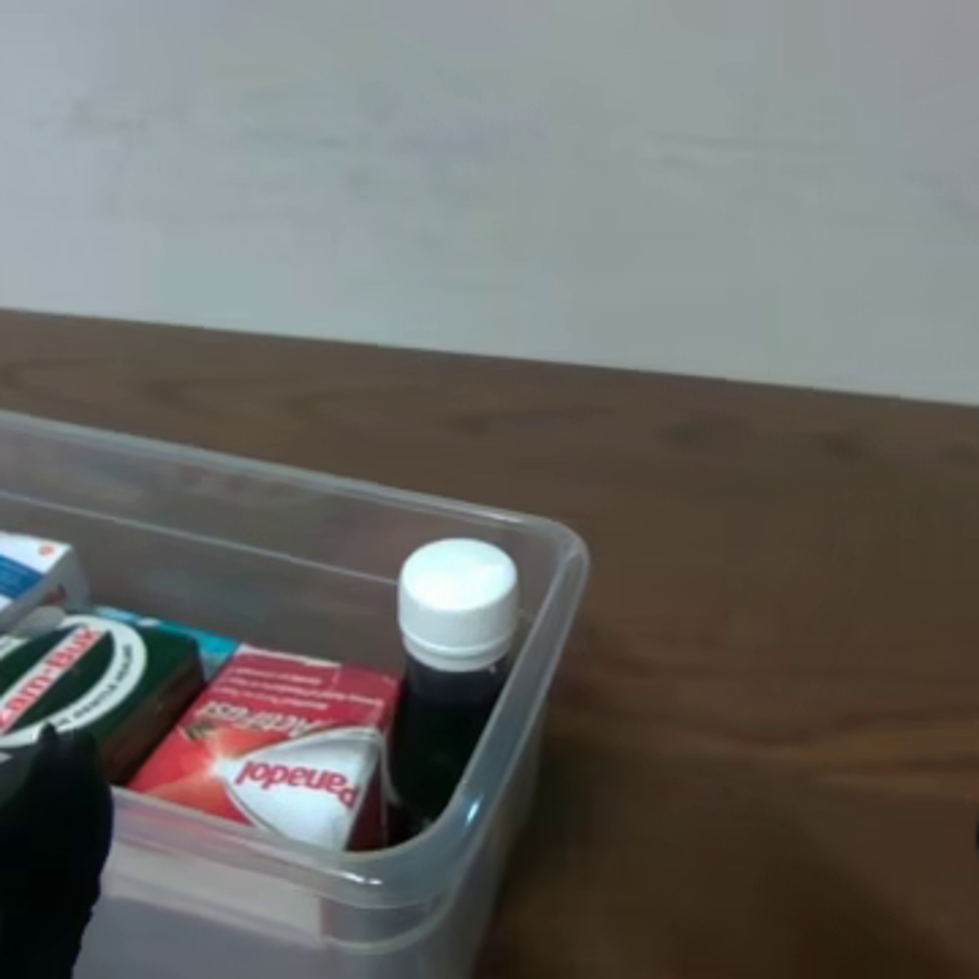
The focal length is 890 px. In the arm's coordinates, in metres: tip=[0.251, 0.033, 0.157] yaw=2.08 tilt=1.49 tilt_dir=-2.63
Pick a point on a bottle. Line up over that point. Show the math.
Bottle: at (452, 667)
Where the gripper would land: below the image
Offset right in the image ≈ -0.022 m
Offset up in the image ≈ 0.098 m
Image right, in the arm's axes = (cos(yaw), sin(yaw)) = (cos(2.08), sin(2.08)) = (-0.487, 0.873)
Image up, in the arm's axes = (-sin(yaw), cos(yaw)) = (-0.873, -0.487)
Move = offset right × image right + offset up × image up = -0.022 × (-0.487, 0.873) + 0.098 × (-0.873, -0.487) = (-0.075, -0.067) m
Target = tip + move = (0.251, 0.033) + (-0.075, -0.067) = (0.176, -0.034) m
Distance to move = √((-0.075)² + (-0.067)²) = 0.101 m
Lined up before the move (within 0.02 m)? 0.101 ≥ 0.02, so no
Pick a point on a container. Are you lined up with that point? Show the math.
Container: at (550, 613)
Where the gripper would land: below the image
Offset right in the image ≈ 0.002 m
Offset up in the image ≈ 0.124 m
Image right, in the arm's axes = (cos(yaw), sin(yaw)) = (cos(2.08), sin(2.08)) = (-0.487, 0.873)
Image up, in the arm's axes = (-sin(yaw), cos(yaw)) = (-0.873, -0.487)
Move = offset right × image right + offset up × image up = 0.002 × (-0.487, 0.873) + 0.124 × (-0.873, -0.487) = (-0.109, -0.059) m
Target = tip + move = (0.251, 0.033) + (-0.109, -0.059) = (0.142, -0.026) m
Distance to move = √((-0.109)² + (-0.059)²) = 0.124 m
Lined up (within 0.02 m)? 0.124 ≥ 0.02, so no
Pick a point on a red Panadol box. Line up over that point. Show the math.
Red Panadol box: at (270, 768)
Where the gripper would land: below the image
Offset right in the image ≈ -0.080 m
Offset up in the image ≈ 0.117 m
Image right, in the arm's axes = (cos(yaw), sin(yaw)) = (cos(2.08), sin(2.08)) = (-0.487, 0.873)
Image up, in the arm's axes = (-sin(yaw), cos(yaw)) = (-0.873, -0.487)
Move = offset right × image right + offset up × image up = -0.080 × (-0.487, 0.873) + 0.117 × (-0.873, -0.487) = (-0.063, -0.127) m
Target = tip + move = (0.251, 0.033) + (-0.063, -0.127) = (0.188, -0.094) m
Distance to move = √((-0.063)² + (-0.127)²) = 0.142 m
Lined up before the move (within 0.02 m)? 0.142 ≥ 0.02, so no
